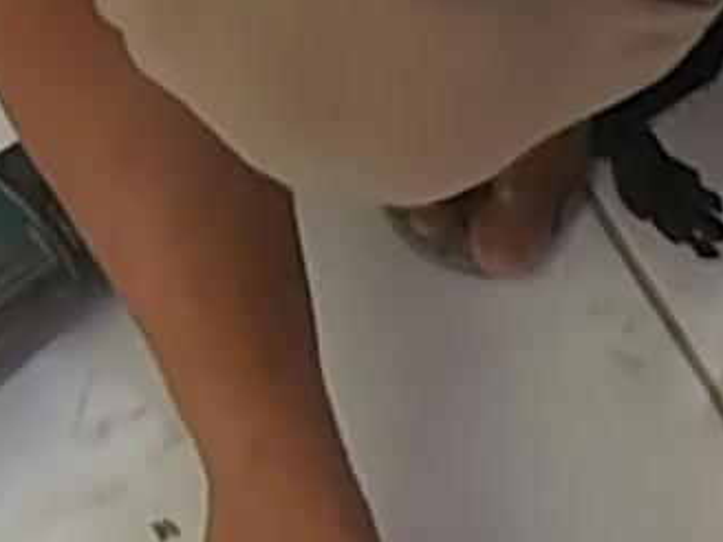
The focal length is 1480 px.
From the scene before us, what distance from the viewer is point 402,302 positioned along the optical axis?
0.625 m

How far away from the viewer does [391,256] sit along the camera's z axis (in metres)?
0.633

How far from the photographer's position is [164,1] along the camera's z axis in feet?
1.037

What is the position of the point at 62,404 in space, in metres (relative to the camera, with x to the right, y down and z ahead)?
(-0.119, 0.053, 0.600)

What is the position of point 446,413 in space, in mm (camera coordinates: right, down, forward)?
(35, 58, 602)

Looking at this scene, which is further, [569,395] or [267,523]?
[569,395]

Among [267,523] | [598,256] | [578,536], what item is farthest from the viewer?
[598,256]

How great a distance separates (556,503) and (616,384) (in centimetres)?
5.7

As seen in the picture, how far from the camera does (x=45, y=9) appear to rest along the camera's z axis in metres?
0.466

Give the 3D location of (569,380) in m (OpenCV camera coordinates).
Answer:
(0.085, 0.045, 0.603)

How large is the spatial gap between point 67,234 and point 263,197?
11.5cm

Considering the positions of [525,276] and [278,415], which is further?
[525,276]

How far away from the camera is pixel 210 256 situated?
0.471m

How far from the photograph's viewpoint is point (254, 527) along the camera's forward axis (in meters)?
0.455

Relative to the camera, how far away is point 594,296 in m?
0.618

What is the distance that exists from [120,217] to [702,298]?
0.833ft

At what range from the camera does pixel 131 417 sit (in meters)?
0.596

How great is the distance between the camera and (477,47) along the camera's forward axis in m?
0.299

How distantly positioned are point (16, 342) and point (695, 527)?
0.274 metres

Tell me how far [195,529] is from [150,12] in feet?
0.967

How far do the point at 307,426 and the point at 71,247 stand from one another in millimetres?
157

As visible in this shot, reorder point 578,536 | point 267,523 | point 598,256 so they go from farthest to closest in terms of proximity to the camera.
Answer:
1. point 598,256
2. point 578,536
3. point 267,523

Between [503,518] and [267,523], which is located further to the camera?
[503,518]
